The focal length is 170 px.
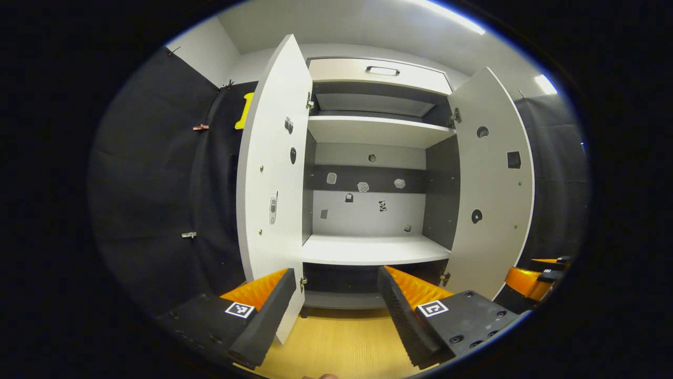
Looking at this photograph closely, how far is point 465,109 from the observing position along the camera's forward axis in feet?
1.056

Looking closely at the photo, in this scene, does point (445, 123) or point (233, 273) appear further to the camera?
point (233, 273)

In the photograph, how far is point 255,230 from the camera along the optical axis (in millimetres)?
203

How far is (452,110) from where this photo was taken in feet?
1.259

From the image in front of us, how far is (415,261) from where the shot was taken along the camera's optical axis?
1.393ft

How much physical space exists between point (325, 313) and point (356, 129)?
31.32 inches

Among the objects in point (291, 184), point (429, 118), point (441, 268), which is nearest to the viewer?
point (291, 184)

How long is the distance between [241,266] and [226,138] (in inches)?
34.24

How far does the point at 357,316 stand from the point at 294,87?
0.854m

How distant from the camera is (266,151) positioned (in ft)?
0.741

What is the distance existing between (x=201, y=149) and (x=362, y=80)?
95.9 cm

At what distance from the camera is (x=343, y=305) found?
1.619ft

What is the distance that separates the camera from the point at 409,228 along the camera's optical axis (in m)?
0.695

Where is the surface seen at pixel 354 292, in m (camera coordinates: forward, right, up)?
(0.562, 0.075, -0.464)

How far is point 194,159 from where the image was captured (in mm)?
718

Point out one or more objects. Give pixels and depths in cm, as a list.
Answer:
- white shelf (376, 130): 51.7 cm

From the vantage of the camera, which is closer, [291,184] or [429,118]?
[291,184]

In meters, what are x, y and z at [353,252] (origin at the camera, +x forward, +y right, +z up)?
(0.495, 0.057, -0.217)
